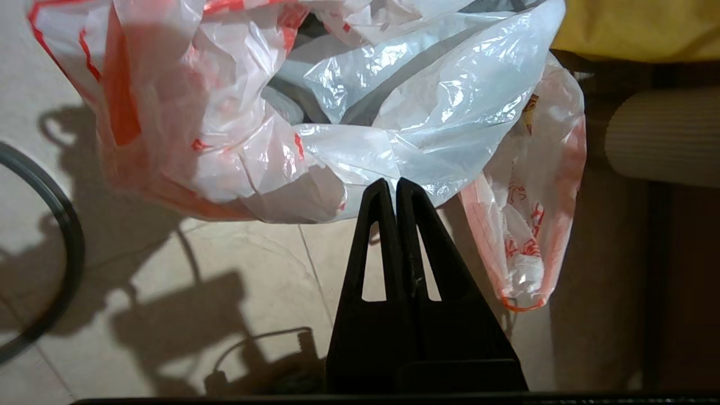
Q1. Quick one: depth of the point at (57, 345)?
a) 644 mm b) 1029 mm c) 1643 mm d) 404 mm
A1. d) 404 mm

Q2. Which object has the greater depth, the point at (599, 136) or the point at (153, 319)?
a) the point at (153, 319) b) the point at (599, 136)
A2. b) the point at (599, 136)

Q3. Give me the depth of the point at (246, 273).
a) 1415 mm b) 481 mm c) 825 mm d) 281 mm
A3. b) 481 mm

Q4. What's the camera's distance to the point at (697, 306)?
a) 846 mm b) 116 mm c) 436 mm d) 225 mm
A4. a) 846 mm

